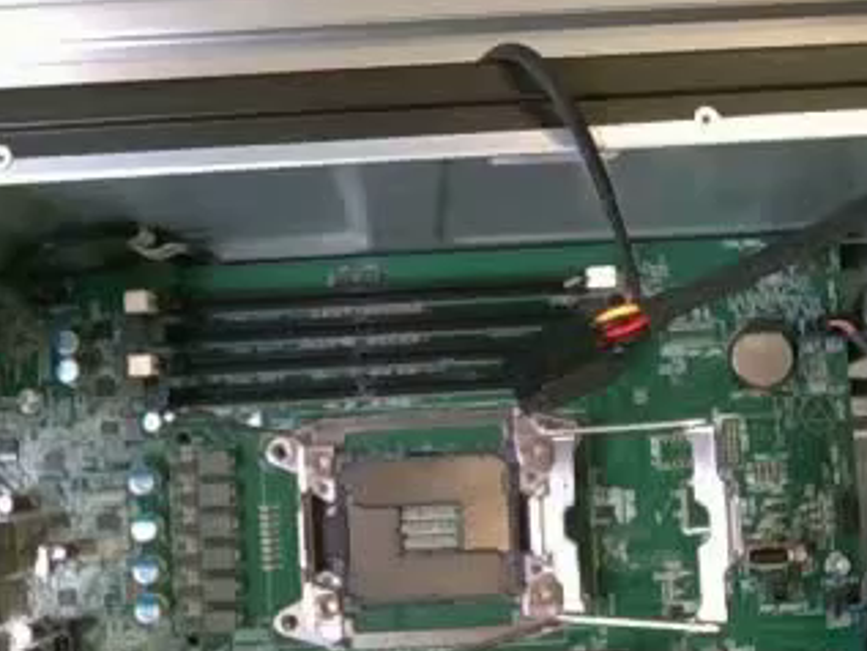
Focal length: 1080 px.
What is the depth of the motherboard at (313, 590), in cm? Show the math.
Actual span ~ 28.1 cm
Opposite edges: (6, 590), (857, 590)
Span in pixels = 857 - 6 = 851 px
Depth = focal length * actual span / span in pixels = 1080 * 28.1 / 851 = 35.7 cm
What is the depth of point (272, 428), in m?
0.359
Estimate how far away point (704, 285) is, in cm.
22.7
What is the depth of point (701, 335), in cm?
36.2
